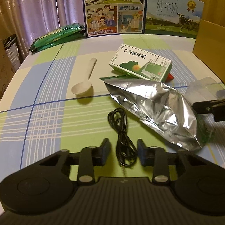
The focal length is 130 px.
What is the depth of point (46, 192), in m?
0.043
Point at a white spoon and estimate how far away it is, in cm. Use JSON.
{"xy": [85, 81], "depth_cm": 24.8}
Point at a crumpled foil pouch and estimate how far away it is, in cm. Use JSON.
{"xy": [156, 111], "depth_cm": 17.4}
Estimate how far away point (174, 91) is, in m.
0.171
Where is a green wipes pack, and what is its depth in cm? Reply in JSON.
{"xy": [58, 36], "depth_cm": 36.5}
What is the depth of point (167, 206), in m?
0.041
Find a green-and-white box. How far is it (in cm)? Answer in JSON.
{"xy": [140, 63], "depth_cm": 22.8}
